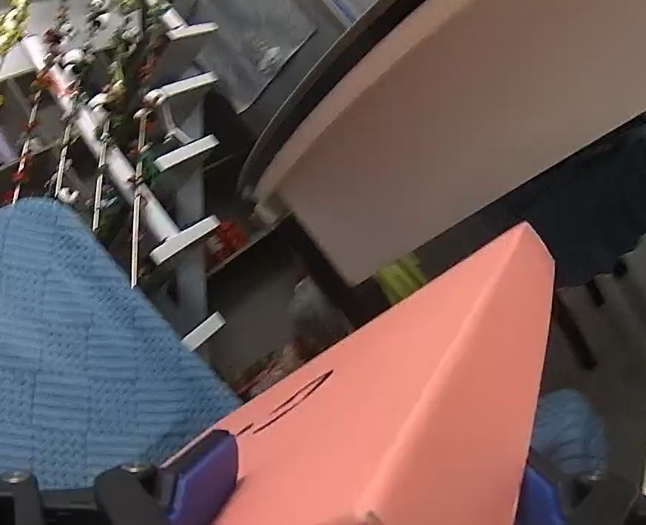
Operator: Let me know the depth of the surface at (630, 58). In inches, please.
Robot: 15.2 inches
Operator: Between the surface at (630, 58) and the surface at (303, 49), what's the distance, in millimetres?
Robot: 1592 millimetres
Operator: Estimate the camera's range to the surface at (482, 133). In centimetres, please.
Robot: 48.1 centimetres
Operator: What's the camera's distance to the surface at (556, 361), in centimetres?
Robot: 136.0 centimetres
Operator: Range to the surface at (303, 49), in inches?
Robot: 72.3 inches
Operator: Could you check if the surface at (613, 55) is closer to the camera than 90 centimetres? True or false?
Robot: true
